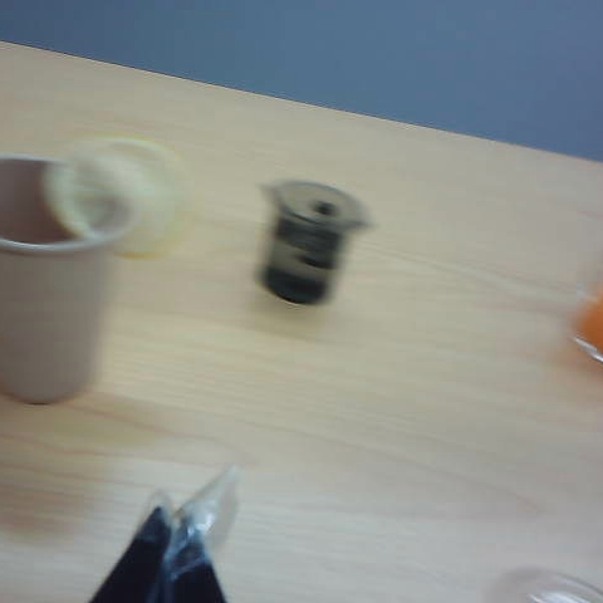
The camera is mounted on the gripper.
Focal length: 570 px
Locate a beige cup with one point. -> (33,283)
